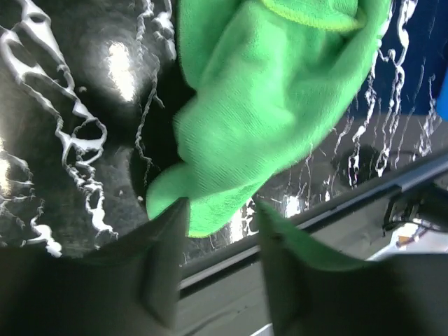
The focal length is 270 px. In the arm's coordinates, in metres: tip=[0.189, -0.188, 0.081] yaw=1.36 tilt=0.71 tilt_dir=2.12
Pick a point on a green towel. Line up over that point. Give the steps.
Green towel: pixel (276, 69)
Where the gripper would land: (199, 187)
Gap right in the picture ~ 0.043 m
Gap up in the picture ~ 0.068 m
Picture right, in the arm's axes = (cos(yaw), sin(yaw)) = (cos(1.36), sin(1.36)) = (0.209, 0.978)
Picture up, in the arm's axes = (-sin(yaw), cos(yaw)) = (-0.978, 0.209)
Move = gap right * picture right + gap up * picture up = 0.043 * (0.209, 0.978) + 0.068 * (-0.978, 0.209) = (-0.058, 0.056) m
Goal = tip + move = (0.189, -0.188) + (-0.058, 0.056) = (0.131, -0.132) m
Distance to move = sqrt((-0.058)**2 + 0.056**2) = 0.081 m
Already lined up (within 0.02 m)? 0.081 >= 0.02, so no
